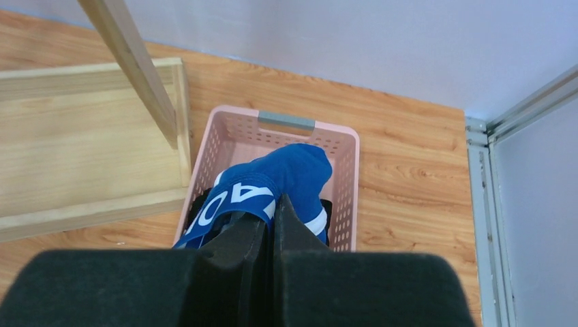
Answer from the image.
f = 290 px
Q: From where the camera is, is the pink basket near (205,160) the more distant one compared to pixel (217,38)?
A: no
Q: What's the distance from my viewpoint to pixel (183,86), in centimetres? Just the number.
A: 44.5
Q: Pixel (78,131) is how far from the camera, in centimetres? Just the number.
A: 44.7
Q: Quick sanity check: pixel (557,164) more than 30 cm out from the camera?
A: yes
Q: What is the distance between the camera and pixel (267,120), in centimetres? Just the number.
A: 40.8
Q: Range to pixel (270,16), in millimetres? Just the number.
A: 443
